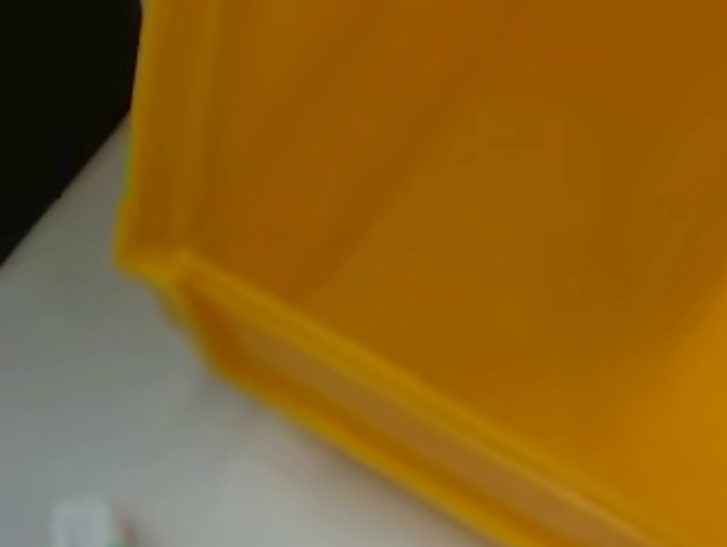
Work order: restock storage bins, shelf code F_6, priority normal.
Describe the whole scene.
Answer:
A yellow-orange container with a rimmed edge fills most of the view, and its inside looks empty where it can be seen. It sits on a whitish surface, with a black area at the upper left. A small, blurry whitish object is partly visible at the bottom left.
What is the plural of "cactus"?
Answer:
The plural of "cactus" is "cacti" or "cactuses".
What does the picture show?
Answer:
It shows a close-up of a yellow-orange plastic bin resting on a pale surface.
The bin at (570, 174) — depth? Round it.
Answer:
33 centimeters
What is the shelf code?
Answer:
The shelf code is F_6.
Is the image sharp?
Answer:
No, the picture is soft and blurry throughout.
